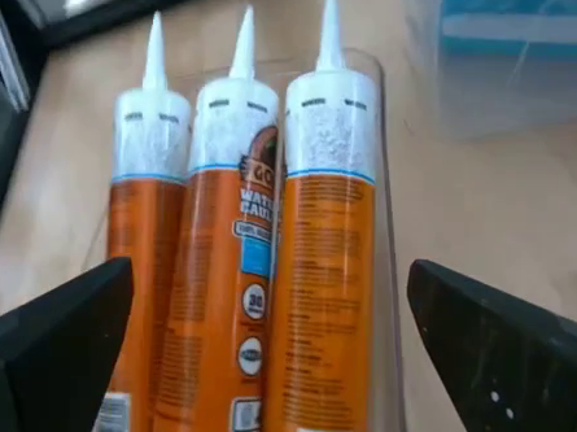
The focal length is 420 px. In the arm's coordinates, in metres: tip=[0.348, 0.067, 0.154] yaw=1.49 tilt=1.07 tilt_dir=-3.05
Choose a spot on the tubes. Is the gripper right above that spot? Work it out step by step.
Tubes: at (249, 243)
Going straight down, the gripper lands at: (327, 394)
Offset right in the image ≈ -0.024 m
Offset up in the image ≈ 0.063 m
Image right, in the arm's axes = (cos(yaw), sin(yaw)) = (cos(1.49), sin(1.49)) = (0.081, 0.997)
Image up, in the arm's axes = (-sin(yaw), cos(yaw)) = (-0.997, 0.081)
Move = offset right * image right + offset up * image up = -0.024 * (0.081, 0.997) + 0.063 * (-0.997, 0.081) = (-0.065, -0.019) m
Goal = tip + move = (0.348, 0.067) + (-0.065, -0.019) = (0.283, 0.048) m
Length of the move = sqrt((-0.065)^2 + (-0.019)^2) = 0.068 m
Lined up (within 0.02 m)? 0.068 >= 0.02, so no
